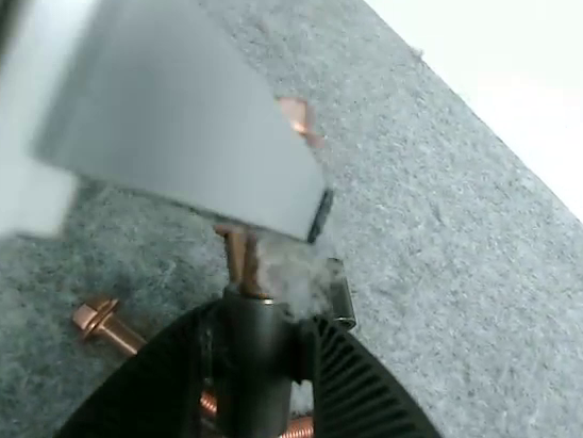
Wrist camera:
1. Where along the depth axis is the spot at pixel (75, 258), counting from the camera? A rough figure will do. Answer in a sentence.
Relative to the camera, the spot at pixel (75, 258) sits at a depth of 19 cm.
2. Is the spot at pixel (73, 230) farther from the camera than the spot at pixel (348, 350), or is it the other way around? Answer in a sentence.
As for the spot at pixel (73, 230) and the spot at pixel (348, 350), the farther away is the spot at pixel (73, 230).
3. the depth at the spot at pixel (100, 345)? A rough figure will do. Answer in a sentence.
The distance between the lens and the spot at pixel (100, 345) is 17 cm.
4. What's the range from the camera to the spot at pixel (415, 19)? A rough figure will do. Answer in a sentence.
The camera is separated from the spot at pixel (415, 19) by 45 cm.
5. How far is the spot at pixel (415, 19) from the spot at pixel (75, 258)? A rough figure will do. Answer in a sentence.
From the spot at pixel (415, 19) to the spot at pixel (75, 258) it is 38 cm.
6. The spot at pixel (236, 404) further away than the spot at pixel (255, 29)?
No.
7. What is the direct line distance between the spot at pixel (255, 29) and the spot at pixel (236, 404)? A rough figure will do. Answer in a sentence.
The estimated distance from the spot at pixel (236, 404) to the spot at pixel (255, 29) is 30 cm.
